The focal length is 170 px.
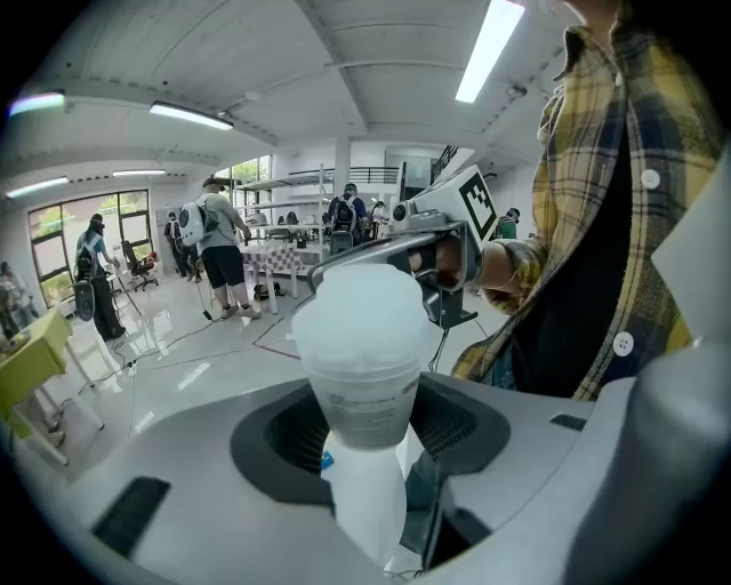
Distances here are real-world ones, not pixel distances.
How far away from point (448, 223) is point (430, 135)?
3455mm

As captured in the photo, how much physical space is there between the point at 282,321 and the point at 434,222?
2.033m

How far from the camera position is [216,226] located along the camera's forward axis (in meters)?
1.396

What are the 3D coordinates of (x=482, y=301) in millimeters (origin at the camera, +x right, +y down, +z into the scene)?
(2013, 169, 2685)

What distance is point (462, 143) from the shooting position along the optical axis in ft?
7.279

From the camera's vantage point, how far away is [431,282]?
0.181 m

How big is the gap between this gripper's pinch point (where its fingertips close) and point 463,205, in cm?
14.9

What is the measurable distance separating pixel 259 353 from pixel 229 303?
1.198 metres

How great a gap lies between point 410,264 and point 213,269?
88.76 inches

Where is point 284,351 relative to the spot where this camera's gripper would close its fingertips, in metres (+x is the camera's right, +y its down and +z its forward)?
(-0.748, 0.489, 1.318)

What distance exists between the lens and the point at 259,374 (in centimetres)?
115.9

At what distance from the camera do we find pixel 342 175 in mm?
2672

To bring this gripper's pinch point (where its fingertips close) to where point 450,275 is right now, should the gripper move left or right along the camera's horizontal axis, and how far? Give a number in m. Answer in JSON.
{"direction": "right", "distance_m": 0.080}

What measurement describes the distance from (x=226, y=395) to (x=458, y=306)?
1522mm

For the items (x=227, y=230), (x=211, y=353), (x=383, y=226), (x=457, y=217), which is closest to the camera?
(x=457, y=217)

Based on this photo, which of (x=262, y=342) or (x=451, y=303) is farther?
(x=262, y=342)

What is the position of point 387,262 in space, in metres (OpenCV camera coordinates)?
(0.017, -0.024, 0.137)

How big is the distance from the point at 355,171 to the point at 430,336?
8.764m

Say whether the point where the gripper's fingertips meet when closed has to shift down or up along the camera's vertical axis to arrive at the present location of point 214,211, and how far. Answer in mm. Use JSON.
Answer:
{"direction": "up", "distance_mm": 881}

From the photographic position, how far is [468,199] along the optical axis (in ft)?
0.426

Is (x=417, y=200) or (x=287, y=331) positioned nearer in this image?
(x=417, y=200)

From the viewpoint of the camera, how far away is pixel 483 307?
244.7cm

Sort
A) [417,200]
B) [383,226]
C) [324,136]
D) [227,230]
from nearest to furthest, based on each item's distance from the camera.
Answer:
1. [417,200]
2. [227,230]
3. [324,136]
4. [383,226]

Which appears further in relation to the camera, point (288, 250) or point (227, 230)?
point (288, 250)

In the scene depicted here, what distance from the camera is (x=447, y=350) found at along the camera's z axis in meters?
1.622

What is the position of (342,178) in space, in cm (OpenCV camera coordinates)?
(-43.6, -197.2, 269.1)

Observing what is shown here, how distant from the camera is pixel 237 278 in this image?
1638 millimetres
